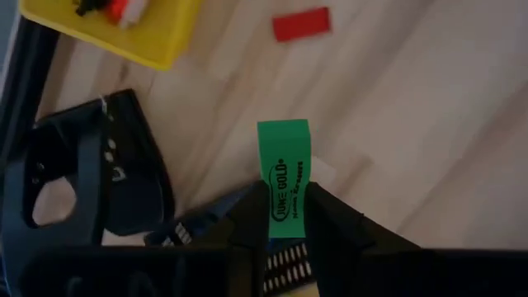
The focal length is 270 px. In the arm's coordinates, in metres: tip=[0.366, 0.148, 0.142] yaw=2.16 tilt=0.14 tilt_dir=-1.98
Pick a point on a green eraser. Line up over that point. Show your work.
Green eraser: at (284, 178)
Where the gripper would land: (290, 197)
Gap right in the picture ≈ -0.002 m
Gap up in the picture ≈ 0.011 m
Picture right, in the arm's axes = (cos(yaw), sin(yaw)) = (cos(2.16), sin(2.16)) = (-0.556, 0.831)
Picture up, in the arm's axes = (-sin(yaw), cos(yaw)) = (-0.831, -0.556)
Move = gap right × picture right + gap up × picture up = -0.002 × (-0.556, 0.831) + 0.011 × (-0.831, -0.556) = (-0.008, -0.008) m
Target = tip + move = (0.366, 0.148) + (-0.008, -0.008) = (0.358, 0.140) m
Length of the move = √((-0.008)² + (-0.008)²) = 0.011 m
Lined up already (within 0.02 m)? 0.011 < 0.02, so yes
